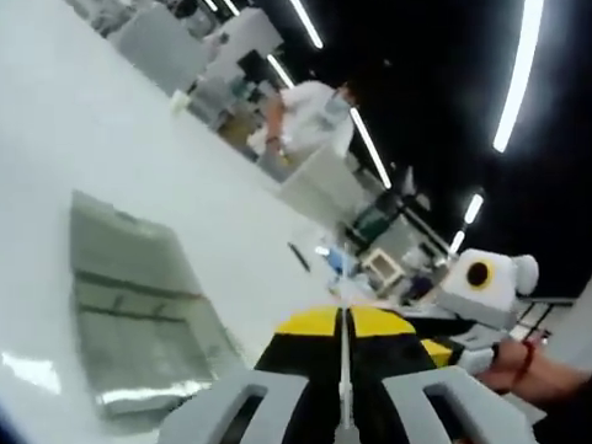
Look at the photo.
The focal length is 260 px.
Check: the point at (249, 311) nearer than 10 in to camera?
No.
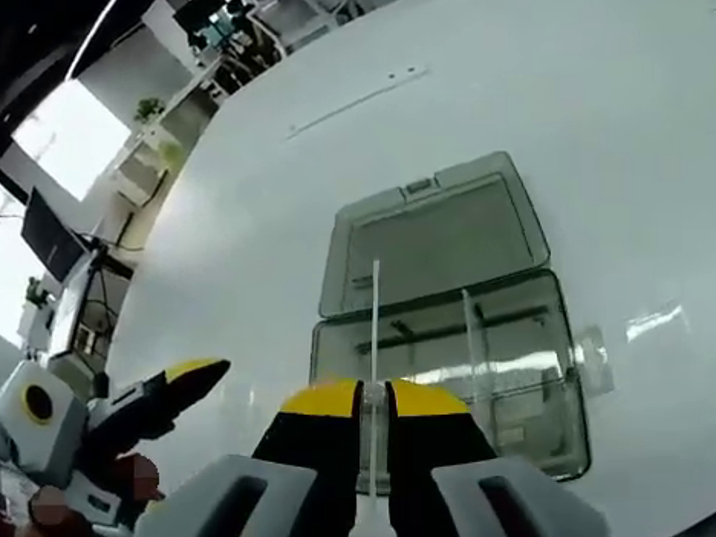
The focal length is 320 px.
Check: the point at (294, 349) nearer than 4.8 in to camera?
No.
